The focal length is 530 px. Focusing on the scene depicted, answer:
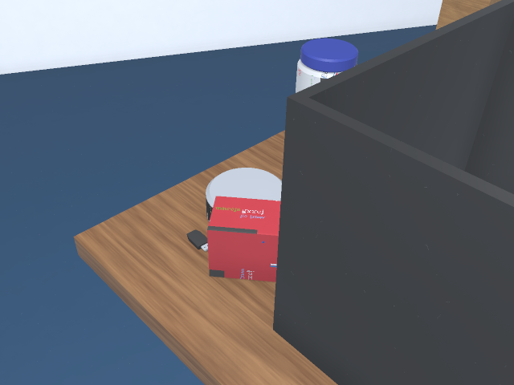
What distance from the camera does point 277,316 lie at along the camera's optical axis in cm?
43.3

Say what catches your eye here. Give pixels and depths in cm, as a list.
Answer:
- box (243,238): 46.0 cm

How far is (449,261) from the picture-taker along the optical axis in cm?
27.5

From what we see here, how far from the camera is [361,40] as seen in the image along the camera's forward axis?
320.1 centimetres

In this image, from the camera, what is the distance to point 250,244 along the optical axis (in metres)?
0.464

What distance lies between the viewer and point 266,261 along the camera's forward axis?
475 mm

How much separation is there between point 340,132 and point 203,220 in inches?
11.42

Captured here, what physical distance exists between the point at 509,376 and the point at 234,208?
0.267 m

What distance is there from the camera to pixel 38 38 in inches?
106.05

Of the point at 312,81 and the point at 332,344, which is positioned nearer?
the point at 332,344

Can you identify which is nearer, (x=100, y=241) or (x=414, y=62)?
(x=414, y=62)

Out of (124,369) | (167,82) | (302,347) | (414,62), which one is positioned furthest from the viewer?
(167,82)

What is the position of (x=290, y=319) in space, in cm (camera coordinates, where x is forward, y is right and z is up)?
(42.0, 2.7, -10.1)

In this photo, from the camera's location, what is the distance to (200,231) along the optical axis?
0.544m

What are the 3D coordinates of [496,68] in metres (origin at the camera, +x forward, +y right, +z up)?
(0.509, 0.232, 0.120)

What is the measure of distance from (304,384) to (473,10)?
286.9 centimetres

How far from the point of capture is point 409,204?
10.96 inches

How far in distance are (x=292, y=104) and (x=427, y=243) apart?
4.34 inches
